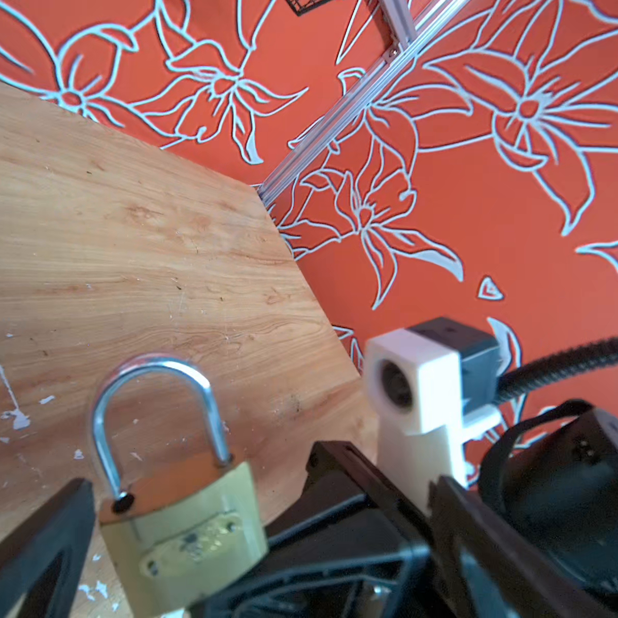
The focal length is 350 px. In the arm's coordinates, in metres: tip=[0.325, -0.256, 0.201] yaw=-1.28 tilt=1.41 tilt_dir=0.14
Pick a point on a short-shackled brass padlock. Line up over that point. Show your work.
Short-shackled brass padlock: pixel (185, 529)
Spot straight below the gripper: (189, 533)
Offset right in the picture ~ -0.001 m
Offset up in the picture ~ 0.001 m
Picture right, in the arm's axes = (cos(yaw), sin(yaw)) = (cos(-1.28), sin(-1.28)) = (0.287, -0.958)
Picture up, in the arm's axes = (-sin(yaw), cos(yaw)) = (0.958, 0.287)
Move = offset right * picture right + offset up * picture up = -0.001 * (0.287, -0.958) + 0.001 * (0.958, 0.287) = (0.001, 0.001) m
New position = tip + move = (0.325, -0.256) + (0.001, 0.001) = (0.326, -0.255) m
Length of the move = sqrt(0.001**2 + 0.001**2) = 0.001 m
Lined up already (within 0.02 m)? 0.001 < 0.02, so yes
